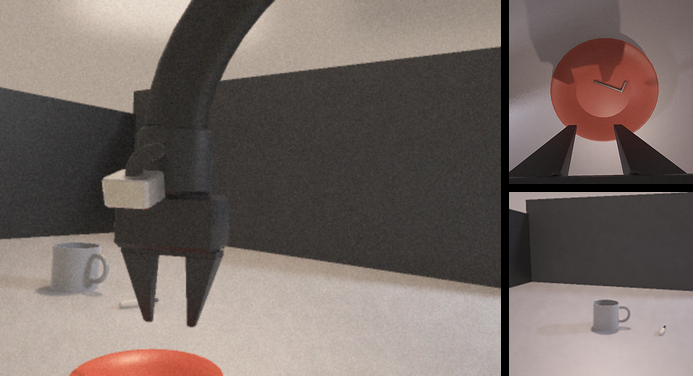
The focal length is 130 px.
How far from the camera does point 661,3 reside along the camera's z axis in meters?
0.16

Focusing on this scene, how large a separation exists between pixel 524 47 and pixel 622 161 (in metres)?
0.18

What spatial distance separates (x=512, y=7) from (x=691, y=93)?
264mm

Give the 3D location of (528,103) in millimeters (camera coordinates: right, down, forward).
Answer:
(-110, 18, 190)

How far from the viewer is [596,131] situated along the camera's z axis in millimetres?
190

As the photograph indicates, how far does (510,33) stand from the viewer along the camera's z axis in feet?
0.53

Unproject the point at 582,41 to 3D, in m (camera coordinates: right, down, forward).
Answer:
(-0.024, -0.066, 0.168)

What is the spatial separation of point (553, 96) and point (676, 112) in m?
0.18

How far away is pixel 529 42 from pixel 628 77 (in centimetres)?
13.9

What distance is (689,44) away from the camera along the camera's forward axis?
173 millimetres

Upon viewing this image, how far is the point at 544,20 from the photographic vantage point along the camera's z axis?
159 millimetres

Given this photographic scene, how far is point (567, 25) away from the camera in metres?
0.16

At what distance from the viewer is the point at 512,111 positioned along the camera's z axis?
19.3cm

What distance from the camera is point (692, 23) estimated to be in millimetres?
166

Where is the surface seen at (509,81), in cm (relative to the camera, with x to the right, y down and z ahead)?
(-13.0, -1.4, 18.0)

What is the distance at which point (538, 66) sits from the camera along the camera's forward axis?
17.5cm
